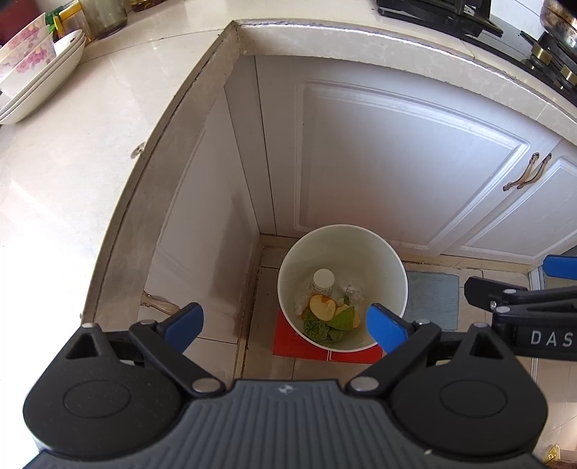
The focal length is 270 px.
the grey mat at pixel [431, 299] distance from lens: 36.2 inches
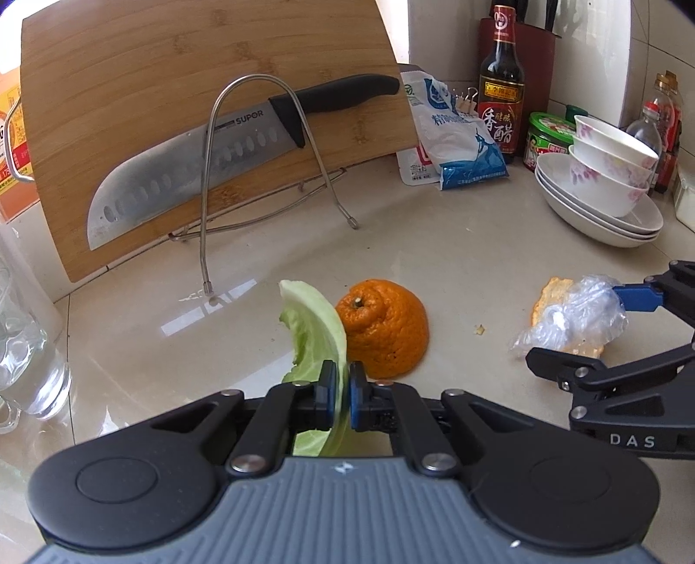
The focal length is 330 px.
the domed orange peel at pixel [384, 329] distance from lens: 7.2 inches
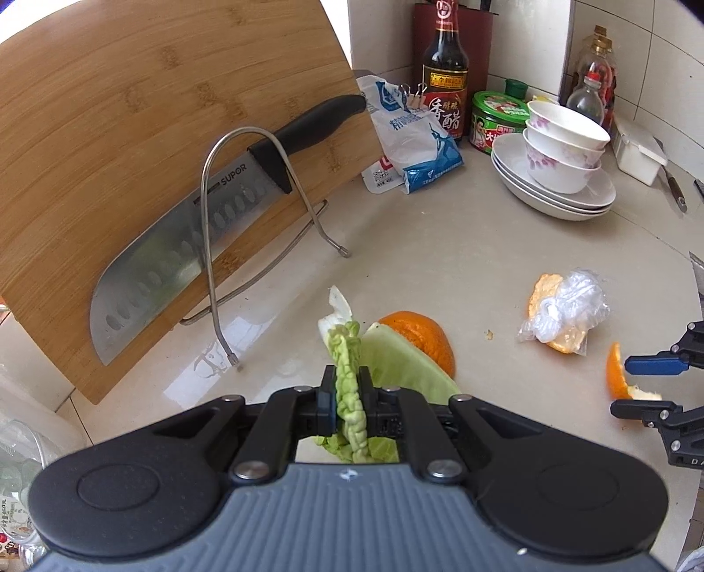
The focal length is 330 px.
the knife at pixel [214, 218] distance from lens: 8.1 inches
